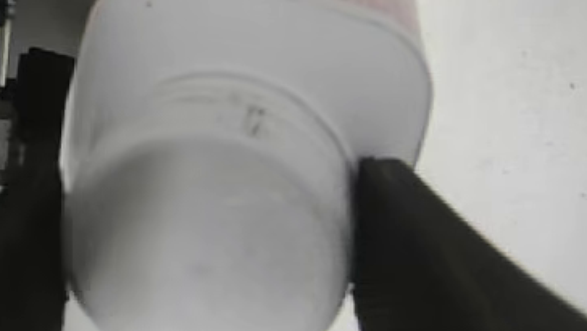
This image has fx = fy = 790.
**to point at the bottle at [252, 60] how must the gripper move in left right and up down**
Right by 0.2 inches, up by 1.0 inches.

